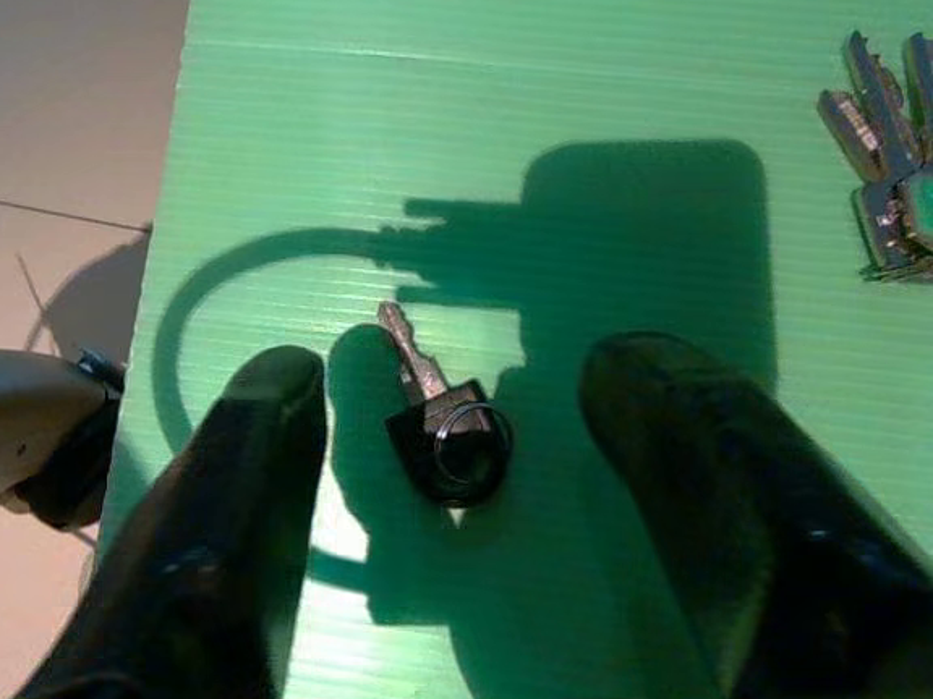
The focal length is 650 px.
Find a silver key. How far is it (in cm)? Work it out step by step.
Position in the image: (423, 382)
Edges: (383, 302), (430, 396)
Apparent size = √((430 - 383)² + (396 - 302)²) = 105 px
True size ≈ 2.2 cm
Distance = focal length × true size / apparent size = 650 × 2.2 / 105 = 13.6 cm
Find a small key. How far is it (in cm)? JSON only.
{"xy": [452, 439], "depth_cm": 12.6}
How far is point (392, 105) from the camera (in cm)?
14.2
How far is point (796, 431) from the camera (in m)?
0.069
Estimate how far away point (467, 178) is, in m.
0.139
